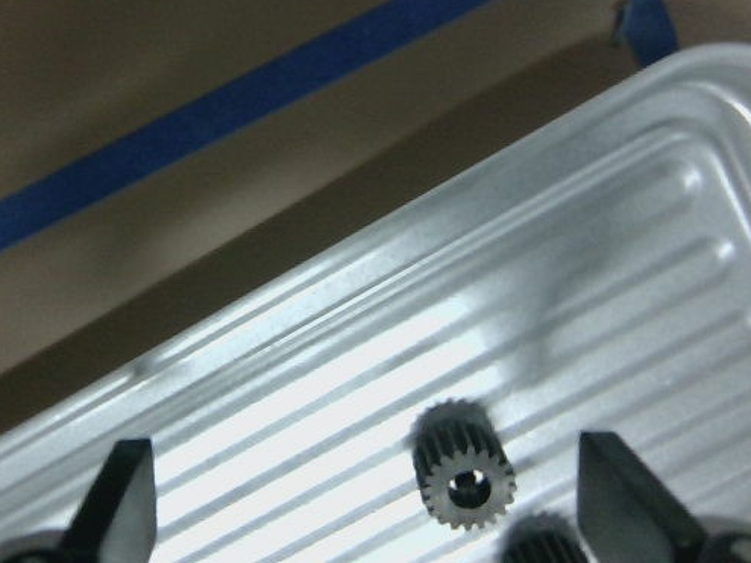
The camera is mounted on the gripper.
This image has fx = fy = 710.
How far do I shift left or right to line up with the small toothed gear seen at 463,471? 2.3 centimeters right
